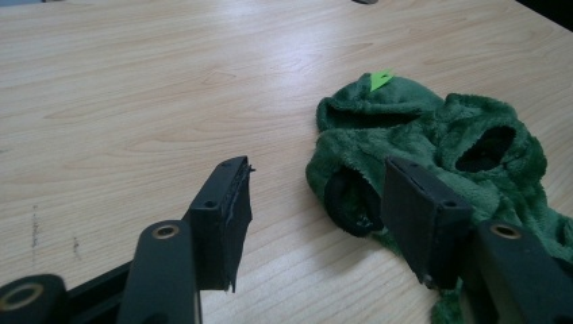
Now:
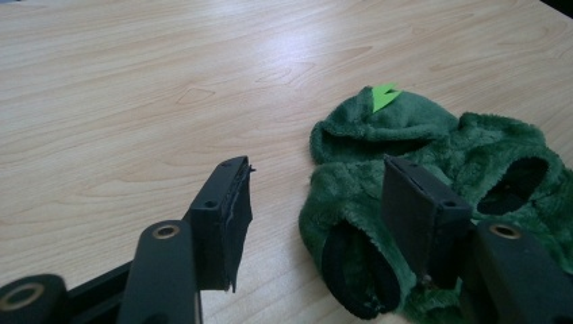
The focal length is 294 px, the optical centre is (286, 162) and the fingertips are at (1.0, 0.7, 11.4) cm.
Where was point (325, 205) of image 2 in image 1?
[328, 158]
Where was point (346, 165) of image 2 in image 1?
[346, 131]
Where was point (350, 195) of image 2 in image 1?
[349, 152]
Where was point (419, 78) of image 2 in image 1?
[414, 70]
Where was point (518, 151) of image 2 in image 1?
[491, 122]
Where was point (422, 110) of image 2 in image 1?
[412, 91]
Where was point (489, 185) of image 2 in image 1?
[466, 147]
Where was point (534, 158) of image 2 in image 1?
[504, 127]
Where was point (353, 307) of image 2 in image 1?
[348, 225]
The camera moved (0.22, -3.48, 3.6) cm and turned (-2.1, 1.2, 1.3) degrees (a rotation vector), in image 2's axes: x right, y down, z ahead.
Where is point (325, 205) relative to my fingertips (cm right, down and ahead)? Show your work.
Match in image 1: (328, 158)
Lens distortion: small
Corrected for the turn = (328, 158) rotated by (2.1, -1.2, -1.3) degrees = (322, 146)
Shift in y = 146 − 205 = -59 px
Pixels from centre = 146 − 162 = -16 px
Depth = (focal length × move down − pixels from centre × move ahead) ÷ shift = (294 × (-3.48) − (-16) × 3.6) ÷ (-59) = (-1023.12 − (-57.6)) ÷ (-59) = -965.52 ÷ (-59) = 16.4 cm
Right of the camera = (x − centre x) × depth ÷ focal length = (325 − 286) × 16.4 ÷ 294 = 2.2 cm
Down from the camera = (y − centre y) × depth ÷ focal length = (205 − 162) × 16.4 ÷ 294 = 2.4 cm
From the fingertips = (right, down, depth) − fingertips = (2.2, 2.4, 16.4) − (1.0, 0.7, 11.4) = (1.2, 1.7, 5.0) cm
Would closing now pinch that exact spot? no
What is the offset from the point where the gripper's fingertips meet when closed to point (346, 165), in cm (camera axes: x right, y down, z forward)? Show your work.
Match in image 1: (346, 131)
Lens distortion: small
Corrected for the turn = (346, 131) rotated by (2.1, -1.2, -1.3) degrees = (339, 119)
Shift in y = 119 − 165 = -46 px
Pixels from centre = 119 − 162 = -43 px
Depth = (focal length × move down − pixels from centre × move ahead) ÷ shift = (294 × (-3.48) − (-43) × 3.6) ÷ (-46) = (-1023.12 − (-154.8)) ÷ (-46) = -868.32 ÷ (-46) = 18.9 cm
Right of the camera = (x − centre x) × depth ÷ focal length = (346 − 286) × 18.9 ÷ 294 = 3.9 cm
Down from the camera = (y − centre y) × depth ÷ focal length = (165 − 162) × 18.9 ÷ 294 = 0.2 cm
From the fingertips = (right, down, depth) − fingertips = (3.9, 0.2, 18.9) − (1.0, 0.7, 11.4) = (2.9, -0.5, 7.5) cm
Would closing now pinch that exact spot? no
